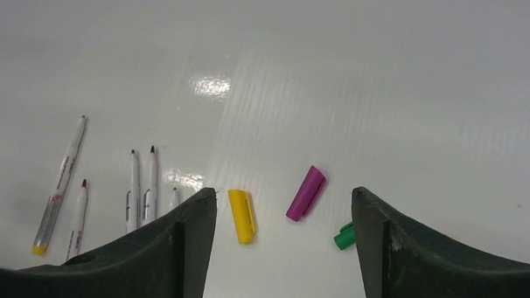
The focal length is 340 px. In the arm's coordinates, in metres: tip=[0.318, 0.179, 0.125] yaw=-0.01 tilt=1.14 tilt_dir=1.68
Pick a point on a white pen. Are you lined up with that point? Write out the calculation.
White pen: at (57, 195)
Where the gripper would land if lowered vertically: (323, 213)
Error right in the image ≈ -0.238 m
Error up in the image ≈ 0.021 m
Image right, in the arm's axes = (cos(yaw), sin(yaw)) = (cos(-0.01), sin(-0.01)) = (1.000, -0.010)
Image up, in the arm's axes = (-sin(yaw), cos(yaw)) = (0.010, 1.000)
Move = error right * image right + error up * image up = -0.238 * (1.000, -0.010) + 0.021 * (0.010, 1.000) = (-0.238, 0.023) m
New position = tip + move = (0.318, 0.179) + (-0.238, 0.023) = (0.080, 0.202) m
Distance to move = sqrt((-0.238)^2 + 0.023^2) = 0.239 m
Lined up (within 0.02 m)? 0.239 >= 0.02, so no
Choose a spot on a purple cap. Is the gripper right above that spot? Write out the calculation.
Purple cap: at (311, 186)
Where the gripper would land if lowered vertically: (323, 213)
Error right in the image ≈ -0.006 m
Error up in the image ≈ 0.019 m
Image right, in the arm's axes = (cos(yaw), sin(yaw)) = (cos(-0.01), sin(-0.01)) = (1.000, -0.010)
Image up, in the arm's axes = (-sin(yaw), cos(yaw)) = (0.010, 1.000)
Move = error right * image right + error up * image up = -0.006 * (1.000, -0.010) + 0.019 * (0.010, 1.000) = (-0.006, 0.019) m
New position = tip + move = (0.318, 0.179) + (-0.006, 0.019) = (0.312, 0.198) m
Distance to move = sqrt((-0.006)^2 + 0.019^2) = 0.01992 m
Lined up (within 0.02 m)? 0.01992 < 0.02, so yes
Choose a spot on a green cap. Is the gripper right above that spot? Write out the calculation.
Green cap: at (345, 239)
Where the gripper would land if lowered vertically: (323, 213)
Error right in the image ≈ 0.016 m
Error up in the image ≈ -0.019 m
Image right, in the arm's axes = (cos(yaw), sin(yaw)) = (cos(-0.01), sin(-0.01)) = (1.000, -0.010)
Image up, in the arm's axes = (-sin(yaw), cos(yaw)) = (0.010, 1.000)
Move = error right * image right + error up * image up = 0.016 * (1.000, -0.010) + (-0.019) * (0.010, 1.000) = (0.016, -0.019) m
New position = tip + move = (0.318, 0.179) + (0.016, -0.019) = (0.334, 0.160) m
Distance to move = sqrt(0.016^2 + (-0.019)^2) = 0.025 m
Lined up (within 0.02 m)? 0.025 >= 0.02, so no
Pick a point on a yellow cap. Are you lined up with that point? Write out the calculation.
Yellow cap: at (240, 199)
Where the gripper would land if lowered vertically: (323, 213)
Error right in the image ≈ -0.061 m
Error up in the image ≈ 0.011 m
Image right, in the arm's axes = (cos(yaw), sin(yaw)) = (cos(-0.01), sin(-0.01)) = (1.000, -0.010)
Image up, in the arm's axes = (-sin(yaw), cos(yaw)) = (0.010, 1.000)
Move = error right * image right + error up * image up = -0.061 * (1.000, -0.010) + 0.011 * (0.010, 1.000) = (-0.061, 0.012) m
New position = tip + move = (0.318, 0.179) + (-0.061, 0.012) = (0.257, 0.191) m
Distance to move = sqrt((-0.061)^2 + 0.012^2) = 0.062 m
Lined up (within 0.02 m)? 0.062 >= 0.02, so no
